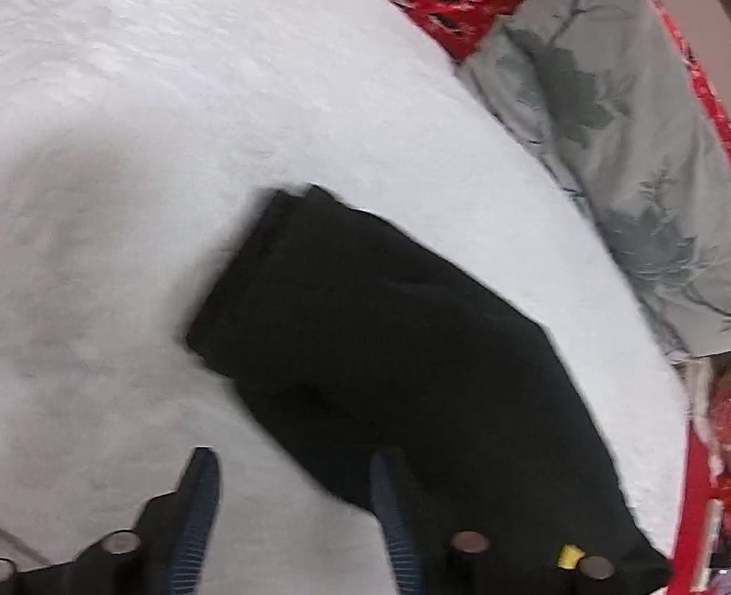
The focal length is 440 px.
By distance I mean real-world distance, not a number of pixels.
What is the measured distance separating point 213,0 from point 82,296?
24.3cm

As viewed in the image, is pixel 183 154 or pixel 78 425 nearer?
pixel 78 425

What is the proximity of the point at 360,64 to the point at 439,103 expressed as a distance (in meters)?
0.089

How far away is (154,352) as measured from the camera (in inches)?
6.38

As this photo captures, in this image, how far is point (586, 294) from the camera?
43.5 centimetres

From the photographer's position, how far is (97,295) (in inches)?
6.06

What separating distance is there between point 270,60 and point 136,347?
0.675ft

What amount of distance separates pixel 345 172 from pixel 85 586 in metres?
0.242

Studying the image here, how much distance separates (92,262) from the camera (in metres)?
0.155

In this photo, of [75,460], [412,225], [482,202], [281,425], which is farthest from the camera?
[482,202]

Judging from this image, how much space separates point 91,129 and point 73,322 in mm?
94

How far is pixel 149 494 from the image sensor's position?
0.481ft

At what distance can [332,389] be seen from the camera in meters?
0.185

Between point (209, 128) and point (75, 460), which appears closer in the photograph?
point (75, 460)

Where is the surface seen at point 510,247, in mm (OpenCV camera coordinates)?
(121, -43, 352)

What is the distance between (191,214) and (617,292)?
0.542 metres

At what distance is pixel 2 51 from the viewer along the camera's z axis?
14.7cm

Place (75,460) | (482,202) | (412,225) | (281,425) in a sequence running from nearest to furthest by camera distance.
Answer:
1. (75,460)
2. (281,425)
3. (412,225)
4. (482,202)

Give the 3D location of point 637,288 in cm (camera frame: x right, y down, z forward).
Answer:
(42.6, -2.6, 59.1)

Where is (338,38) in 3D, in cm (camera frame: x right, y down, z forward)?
(-1.5, -21.8, 32.3)

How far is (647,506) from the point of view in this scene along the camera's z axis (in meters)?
0.439

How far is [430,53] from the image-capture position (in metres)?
0.433

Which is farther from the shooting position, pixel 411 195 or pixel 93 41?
pixel 411 195
